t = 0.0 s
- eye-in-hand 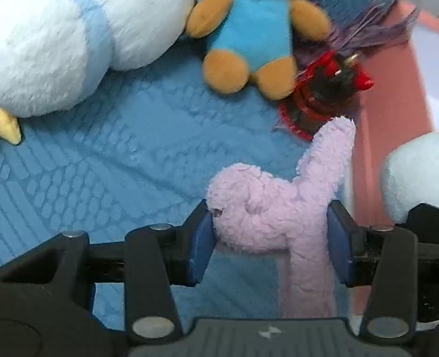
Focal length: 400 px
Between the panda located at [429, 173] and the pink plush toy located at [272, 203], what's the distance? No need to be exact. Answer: 10 cm
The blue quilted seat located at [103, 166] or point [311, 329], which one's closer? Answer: Point [311, 329]
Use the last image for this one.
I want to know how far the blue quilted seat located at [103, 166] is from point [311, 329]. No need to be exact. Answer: 29 cm
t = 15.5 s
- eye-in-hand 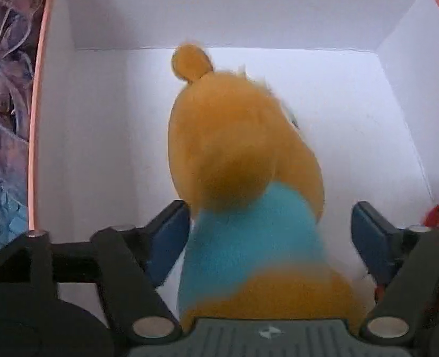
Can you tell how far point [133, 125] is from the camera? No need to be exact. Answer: 28 cm
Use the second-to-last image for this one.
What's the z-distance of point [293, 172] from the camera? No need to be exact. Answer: 40 cm
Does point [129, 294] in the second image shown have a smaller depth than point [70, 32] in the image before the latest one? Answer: Yes
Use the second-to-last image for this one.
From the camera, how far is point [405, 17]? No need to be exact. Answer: 39 cm
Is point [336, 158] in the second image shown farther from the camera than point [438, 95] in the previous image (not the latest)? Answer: No
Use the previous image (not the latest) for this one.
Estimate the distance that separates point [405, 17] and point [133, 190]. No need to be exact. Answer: 34 cm
